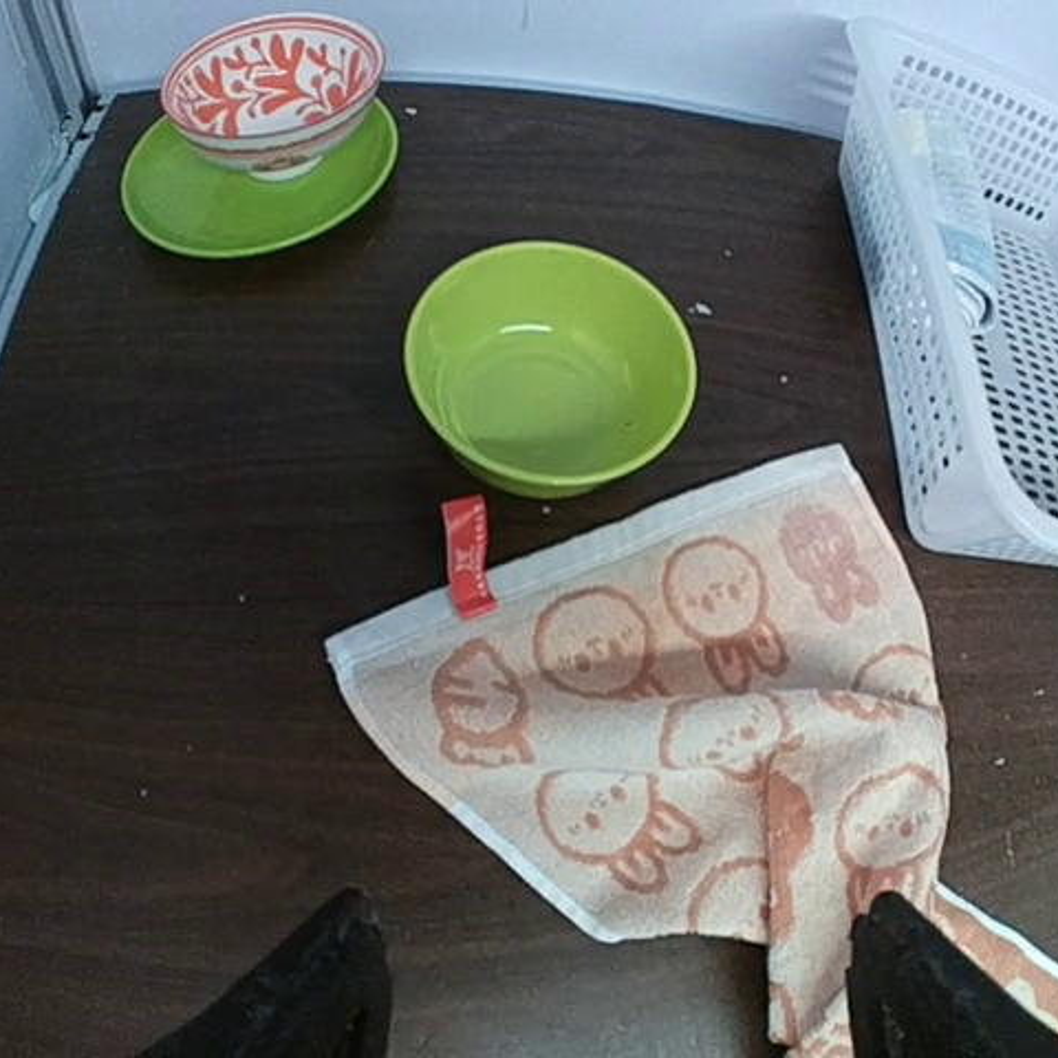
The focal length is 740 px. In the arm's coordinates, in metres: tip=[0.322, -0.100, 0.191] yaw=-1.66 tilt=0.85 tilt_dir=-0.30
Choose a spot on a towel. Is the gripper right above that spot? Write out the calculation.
Towel: pixel (688, 728)
Going straight down, the gripper lands at: (508, 877)
Gap right in the image ≈ 0.057 m
Gap up in the image ≈ 0.053 m
Image right, in the arm's axes = (cos(yaw), sin(yaw)) = (cos(-1.66), sin(-1.66)) = (-0.089, -0.996)
Image up, in the arm's axes = (-sin(yaw), cos(yaw)) = (0.996, -0.089)
Move = gap right × image right + gap up × image up = 0.057 × (-0.089, -0.996) + 0.053 × (0.996, -0.089) = (0.048, -0.061) m
Goal = tip + move = (0.322, -0.100) + (0.048, -0.061) = (0.370, -0.161) m
Distance to move = √(0.048² + (-0.061)²) = 0.078 m
Lined up (within 0.02 m)? 0.078 ≥ 0.02, so no
